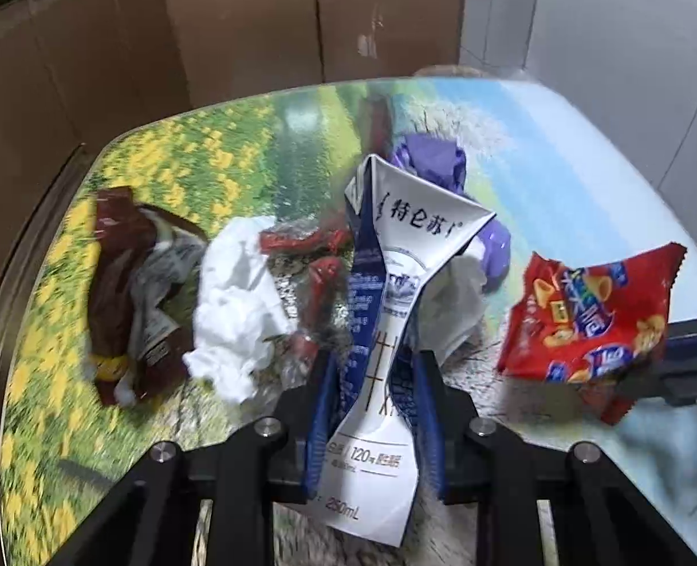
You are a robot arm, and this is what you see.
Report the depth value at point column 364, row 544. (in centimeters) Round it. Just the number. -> 12
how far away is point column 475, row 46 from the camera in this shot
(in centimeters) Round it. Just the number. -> 83
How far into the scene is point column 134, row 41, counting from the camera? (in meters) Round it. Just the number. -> 0.56
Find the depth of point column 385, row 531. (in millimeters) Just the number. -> 83
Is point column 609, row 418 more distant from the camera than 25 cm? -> no
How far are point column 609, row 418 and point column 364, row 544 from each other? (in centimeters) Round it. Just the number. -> 13
